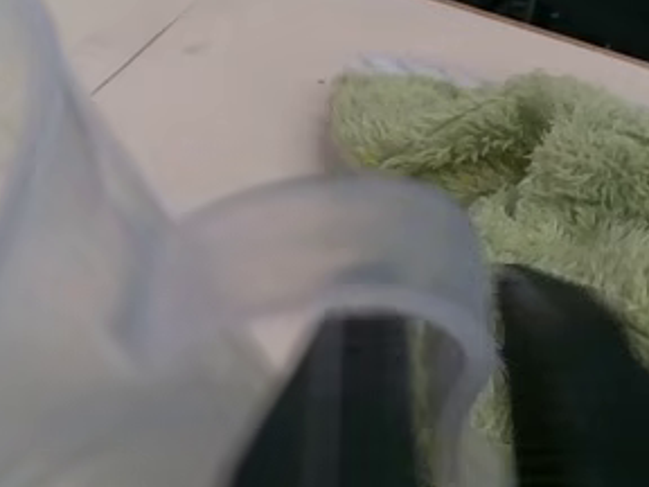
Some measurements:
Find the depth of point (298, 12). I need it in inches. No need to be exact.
10 inches
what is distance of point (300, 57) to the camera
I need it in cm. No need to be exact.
25 centimeters
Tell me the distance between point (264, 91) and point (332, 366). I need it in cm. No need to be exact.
17 centimeters
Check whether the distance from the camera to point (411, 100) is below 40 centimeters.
yes
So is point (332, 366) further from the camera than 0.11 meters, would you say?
no
